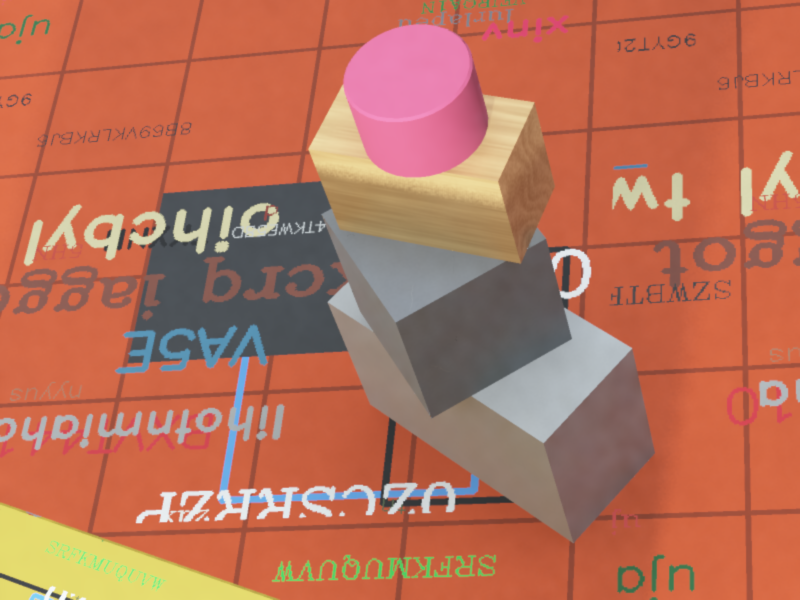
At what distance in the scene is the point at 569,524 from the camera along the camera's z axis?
0.550m

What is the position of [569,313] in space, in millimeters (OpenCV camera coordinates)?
(47, 4, 539)

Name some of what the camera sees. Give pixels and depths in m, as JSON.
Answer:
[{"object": "block", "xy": [453, 311], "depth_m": 0.501}]

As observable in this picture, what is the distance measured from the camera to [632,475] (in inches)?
22.25

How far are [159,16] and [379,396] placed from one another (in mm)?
216

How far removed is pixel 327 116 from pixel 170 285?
17.0cm

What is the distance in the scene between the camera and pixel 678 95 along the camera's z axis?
652 millimetres

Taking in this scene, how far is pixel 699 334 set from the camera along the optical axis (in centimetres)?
59.1

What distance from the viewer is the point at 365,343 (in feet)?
1.848

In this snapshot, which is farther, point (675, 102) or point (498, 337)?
point (675, 102)

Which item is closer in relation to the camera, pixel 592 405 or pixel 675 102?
pixel 592 405

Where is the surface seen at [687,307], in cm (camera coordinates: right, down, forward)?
(8.9, 0.2, 59.8)

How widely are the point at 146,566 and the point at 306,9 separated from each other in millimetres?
369

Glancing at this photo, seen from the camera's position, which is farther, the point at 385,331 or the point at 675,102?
the point at 675,102

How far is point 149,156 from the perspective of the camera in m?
0.690

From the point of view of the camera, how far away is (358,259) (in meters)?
0.509

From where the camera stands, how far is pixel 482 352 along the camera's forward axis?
519 mm

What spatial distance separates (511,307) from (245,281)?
156 millimetres
